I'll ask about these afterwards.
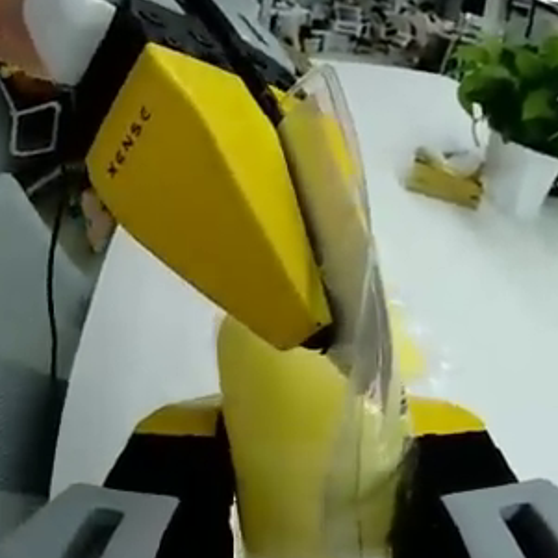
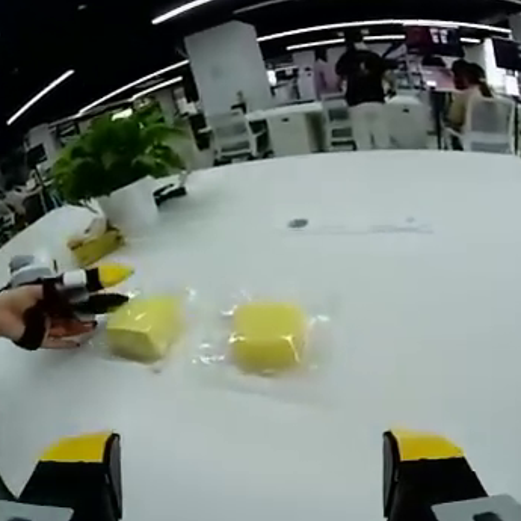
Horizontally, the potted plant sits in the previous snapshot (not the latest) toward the right.
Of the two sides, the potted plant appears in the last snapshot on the left.
